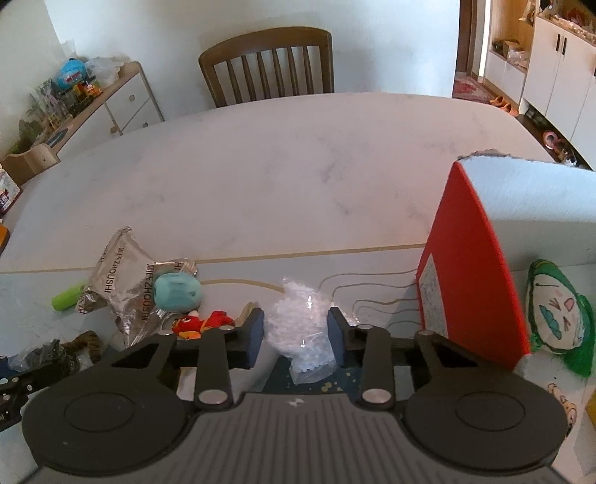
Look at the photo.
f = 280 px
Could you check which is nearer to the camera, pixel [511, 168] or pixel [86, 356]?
Pixel [511, 168] is closer to the camera.
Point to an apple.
I can't find the apple in this picture.
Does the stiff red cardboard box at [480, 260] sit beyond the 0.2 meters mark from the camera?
no
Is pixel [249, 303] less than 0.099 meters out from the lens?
no
